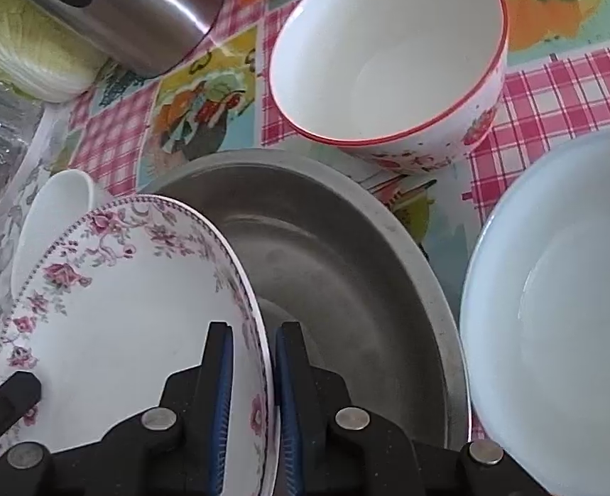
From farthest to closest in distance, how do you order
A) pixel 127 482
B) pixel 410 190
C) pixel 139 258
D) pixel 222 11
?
pixel 222 11 → pixel 410 190 → pixel 139 258 → pixel 127 482

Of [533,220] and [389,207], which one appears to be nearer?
[533,220]

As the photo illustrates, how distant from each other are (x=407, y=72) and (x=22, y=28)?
375mm

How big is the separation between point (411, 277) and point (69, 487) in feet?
0.357

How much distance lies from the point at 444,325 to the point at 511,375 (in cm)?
3.7

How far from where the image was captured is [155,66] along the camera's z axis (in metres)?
0.364

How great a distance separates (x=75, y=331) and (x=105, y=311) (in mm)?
23

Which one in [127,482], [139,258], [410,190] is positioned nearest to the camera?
[127,482]

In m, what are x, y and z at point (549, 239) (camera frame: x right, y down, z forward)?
(0.088, -0.002, 0.139)

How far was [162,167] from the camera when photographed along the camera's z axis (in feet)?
1.044

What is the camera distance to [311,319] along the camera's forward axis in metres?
0.185

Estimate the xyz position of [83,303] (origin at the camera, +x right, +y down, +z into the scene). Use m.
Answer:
(-0.102, 0.027, 0.183)

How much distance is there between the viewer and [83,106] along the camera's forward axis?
449 mm

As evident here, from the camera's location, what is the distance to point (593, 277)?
13.3 centimetres

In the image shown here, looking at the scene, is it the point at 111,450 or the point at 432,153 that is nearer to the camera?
the point at 111,450

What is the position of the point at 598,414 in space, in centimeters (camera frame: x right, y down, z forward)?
(10.5, 5.9, 12.0)

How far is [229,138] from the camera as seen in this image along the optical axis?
0.947 ft

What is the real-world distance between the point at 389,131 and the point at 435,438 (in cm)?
15.8

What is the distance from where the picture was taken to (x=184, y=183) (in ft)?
0.673

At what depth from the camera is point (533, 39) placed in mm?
191

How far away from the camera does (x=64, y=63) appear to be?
0.386 meters

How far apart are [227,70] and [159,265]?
8.18 inches

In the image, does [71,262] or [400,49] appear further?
[400,49]
